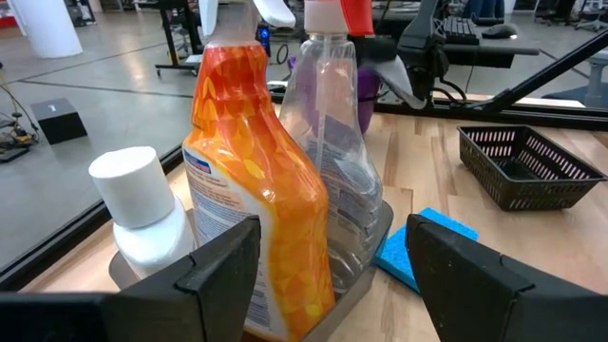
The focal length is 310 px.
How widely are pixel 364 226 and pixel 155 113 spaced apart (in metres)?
3.176

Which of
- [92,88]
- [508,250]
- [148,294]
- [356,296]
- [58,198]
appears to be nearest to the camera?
[148,294]

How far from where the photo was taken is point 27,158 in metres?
2.314

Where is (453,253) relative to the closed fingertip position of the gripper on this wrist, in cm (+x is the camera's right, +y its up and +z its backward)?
(2.7, -0.1, 3.2)

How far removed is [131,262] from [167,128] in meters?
2.809

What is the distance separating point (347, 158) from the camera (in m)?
0.225

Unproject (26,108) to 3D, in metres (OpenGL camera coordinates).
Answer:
(-2.798, 0.651, -3.036)

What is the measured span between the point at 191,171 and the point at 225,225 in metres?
0.047

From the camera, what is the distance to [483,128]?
470mm

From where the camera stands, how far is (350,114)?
221mm

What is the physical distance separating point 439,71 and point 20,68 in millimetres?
5684

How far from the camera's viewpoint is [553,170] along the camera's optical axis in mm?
407

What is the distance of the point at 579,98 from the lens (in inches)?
58.82

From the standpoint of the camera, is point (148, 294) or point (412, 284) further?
point (412, 284)

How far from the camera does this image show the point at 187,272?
0.065 m

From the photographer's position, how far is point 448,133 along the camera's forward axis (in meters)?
0.569

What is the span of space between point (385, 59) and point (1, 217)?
7.577 feet

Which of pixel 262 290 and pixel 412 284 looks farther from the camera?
pixel 412 284

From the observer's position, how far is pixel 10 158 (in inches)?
90.88

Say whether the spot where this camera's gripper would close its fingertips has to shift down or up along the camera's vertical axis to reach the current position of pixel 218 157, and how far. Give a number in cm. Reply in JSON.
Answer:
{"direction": "up", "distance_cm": 3.0}

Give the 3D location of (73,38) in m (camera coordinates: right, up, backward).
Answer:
(-3.590, 2.088, -4.685)

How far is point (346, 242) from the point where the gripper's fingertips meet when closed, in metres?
0.144

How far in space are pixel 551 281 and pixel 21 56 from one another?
6.791 meters

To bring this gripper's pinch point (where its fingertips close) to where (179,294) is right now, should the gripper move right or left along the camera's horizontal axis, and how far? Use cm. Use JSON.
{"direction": "left", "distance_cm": 3.4}

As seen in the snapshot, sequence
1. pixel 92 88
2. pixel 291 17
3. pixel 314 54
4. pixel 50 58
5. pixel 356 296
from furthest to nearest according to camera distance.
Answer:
pixel 50 58, pixel 92 88, pixel 356 296, pixel 314 54, pixel 291 17

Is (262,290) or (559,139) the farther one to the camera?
(559,139)

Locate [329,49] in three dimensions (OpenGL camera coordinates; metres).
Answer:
(0.015, 0.081, -0.201)
